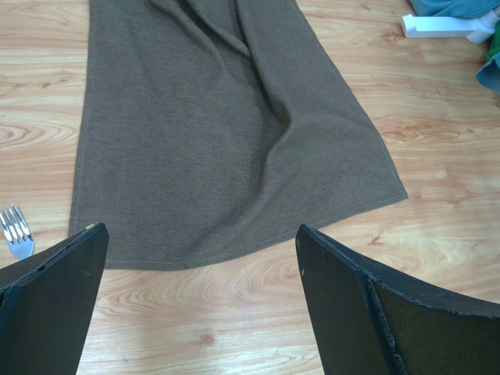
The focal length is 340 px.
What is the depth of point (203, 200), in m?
0.42
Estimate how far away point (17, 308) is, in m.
0.08
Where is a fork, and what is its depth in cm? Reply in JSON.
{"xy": [12, 220], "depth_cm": 36.7}
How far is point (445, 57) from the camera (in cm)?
60.8
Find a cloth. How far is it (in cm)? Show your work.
Pixel: (234, 152)
Edge pixels: (79, 134), (378, 134)
Span in pixels = 378 − 79 = 299 px
Real span ≈ 43.2 cm
Distance from the camera = focal length × real span / span in pixels = 340 × 43.2 / 299 = 49.1 cm
